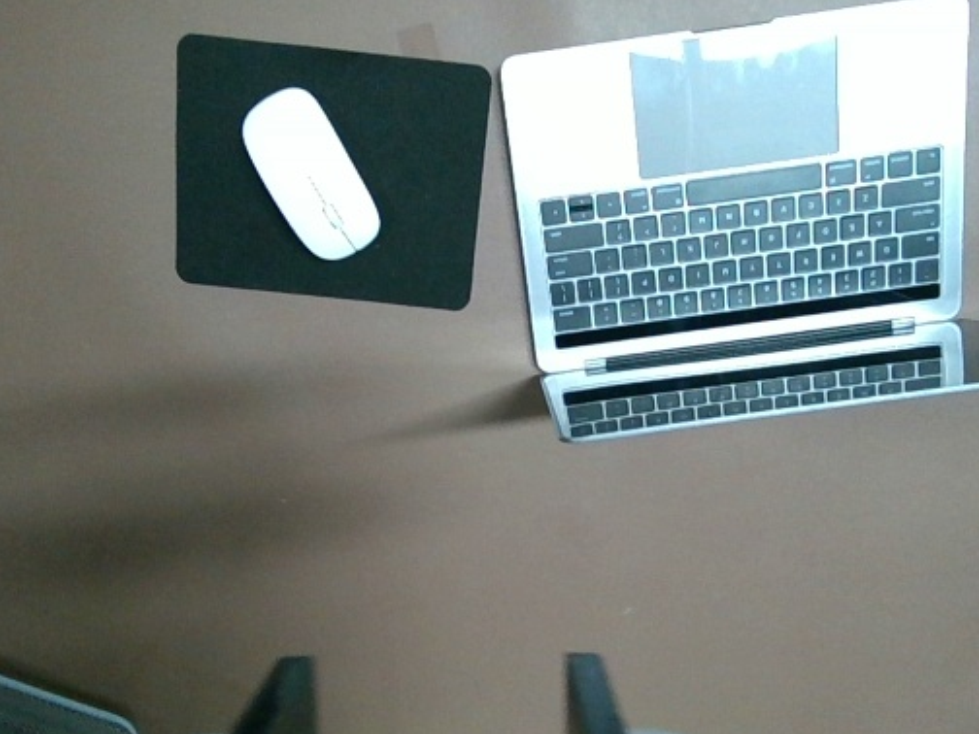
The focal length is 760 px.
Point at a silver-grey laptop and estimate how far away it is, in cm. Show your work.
Pixel: (739, 195)
Opposite edges: (522, 234), (962, 172)
Apparent size = sqrt((962 - 522)**2 + (234 - 172)**2) = 444 px
True size ~ 30.0 cm
Distance from the camera = focal length * true size / apparent size = 760 * 30.0 / 444 = 51.4 cm
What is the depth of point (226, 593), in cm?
58.5
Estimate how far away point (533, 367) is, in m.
0.541
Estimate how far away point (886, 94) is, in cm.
49.1
